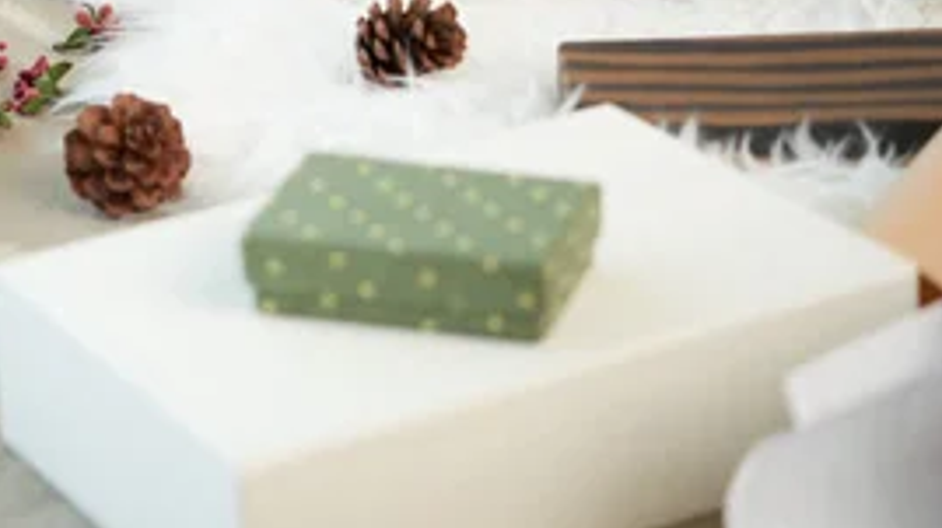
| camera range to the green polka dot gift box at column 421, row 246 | 4.6 feet |
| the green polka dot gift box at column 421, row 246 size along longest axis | 0.4 feet |
